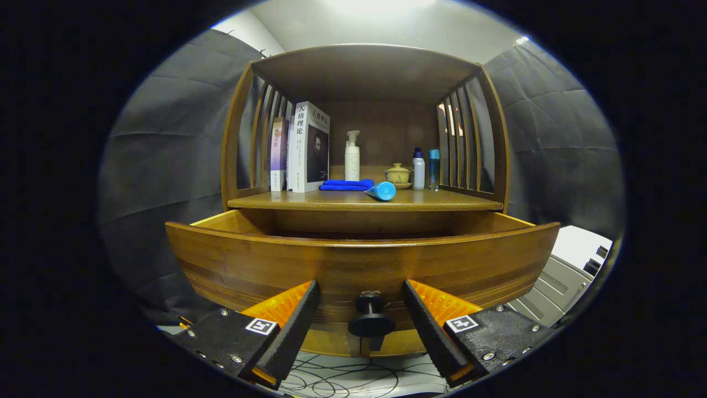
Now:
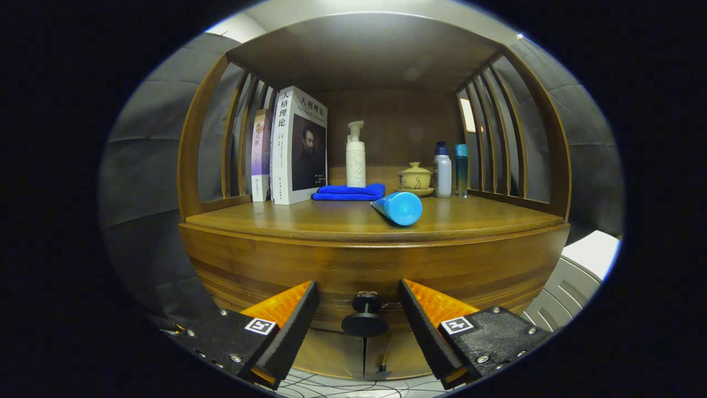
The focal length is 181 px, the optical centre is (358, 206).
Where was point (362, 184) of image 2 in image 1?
[357, 179]
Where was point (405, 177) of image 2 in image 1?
[389, 174]
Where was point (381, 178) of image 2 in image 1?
[372, 174]
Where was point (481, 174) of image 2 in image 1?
[450, 172]
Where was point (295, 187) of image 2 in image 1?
[308, 180]
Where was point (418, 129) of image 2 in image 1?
[402, 135]
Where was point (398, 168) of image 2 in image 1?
[385, 167]
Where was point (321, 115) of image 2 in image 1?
[326, 123]
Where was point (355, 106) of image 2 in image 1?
[353, 115]
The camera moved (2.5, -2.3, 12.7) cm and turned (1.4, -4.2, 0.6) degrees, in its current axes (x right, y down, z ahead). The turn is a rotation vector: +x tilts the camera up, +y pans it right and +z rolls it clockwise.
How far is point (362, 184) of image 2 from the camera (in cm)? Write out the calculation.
Match in image 1: (357, 179)
Lens distortion: small
Corrected for the turn = (357, 179) rotated by (-1.4, 4.2, -0.6) degrees = (370, 183)
Parallax in x = 370 - 362 = 8 px, too small to triangulate
Depth by eye ≈ 39.9 cm
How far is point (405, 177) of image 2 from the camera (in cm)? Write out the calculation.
Match in image 1: (389, 174)
Lens distortion: small
Corrected for the turn = (389, 174) rotated by (-1.4, 4.2, -0.6) degrees = (402, 178)
Parallax in x = 402 - 405 = -3 px, too small to triangulate
Depth by eye ≈ 36.9 cm
